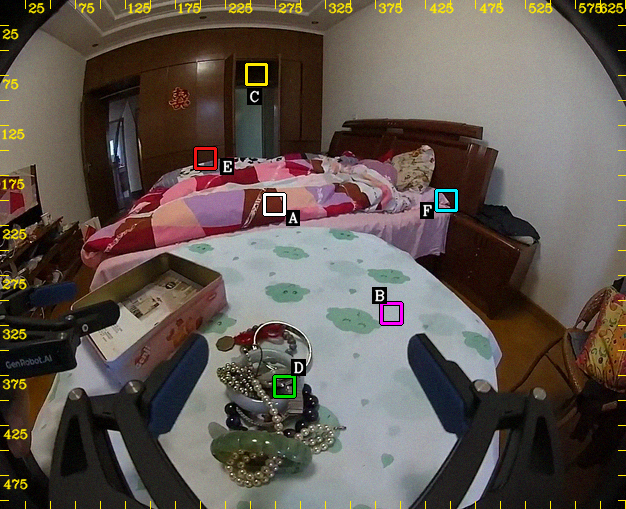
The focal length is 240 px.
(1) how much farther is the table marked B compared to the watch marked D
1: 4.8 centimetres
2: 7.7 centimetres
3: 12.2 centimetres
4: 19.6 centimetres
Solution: 3
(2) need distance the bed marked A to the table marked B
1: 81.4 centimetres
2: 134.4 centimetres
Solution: 1
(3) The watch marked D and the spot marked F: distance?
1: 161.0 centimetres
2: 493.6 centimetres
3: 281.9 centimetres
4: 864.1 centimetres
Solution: 1
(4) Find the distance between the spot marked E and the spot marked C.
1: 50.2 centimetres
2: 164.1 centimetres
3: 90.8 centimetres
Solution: 2
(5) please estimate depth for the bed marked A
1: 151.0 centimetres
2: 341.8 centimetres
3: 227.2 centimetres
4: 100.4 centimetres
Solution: 4
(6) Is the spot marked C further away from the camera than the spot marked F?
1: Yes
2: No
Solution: 1
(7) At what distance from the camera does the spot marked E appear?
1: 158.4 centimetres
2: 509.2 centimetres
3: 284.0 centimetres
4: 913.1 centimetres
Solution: 3
